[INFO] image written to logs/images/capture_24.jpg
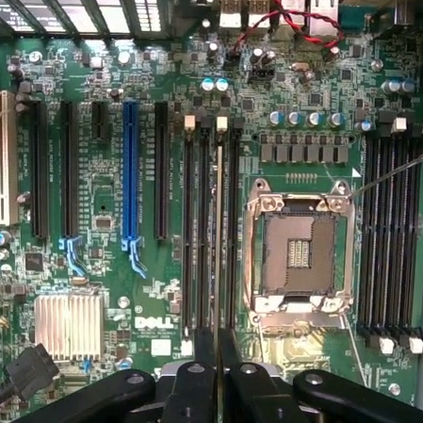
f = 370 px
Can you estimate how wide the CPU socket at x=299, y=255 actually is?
Close to 7.7 cm.
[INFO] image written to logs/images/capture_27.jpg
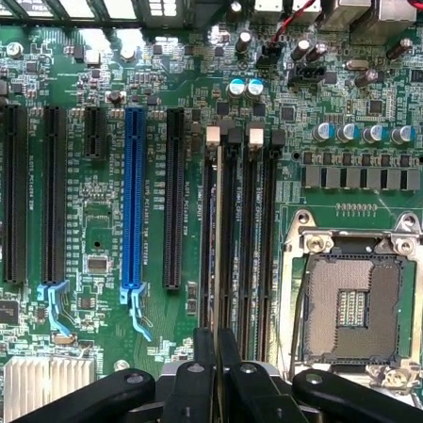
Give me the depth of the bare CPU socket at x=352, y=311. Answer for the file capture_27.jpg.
19.5 cm from the camera.
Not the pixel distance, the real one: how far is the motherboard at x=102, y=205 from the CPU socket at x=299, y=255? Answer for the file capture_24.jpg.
Roughly 14.0 cm in a straight line.
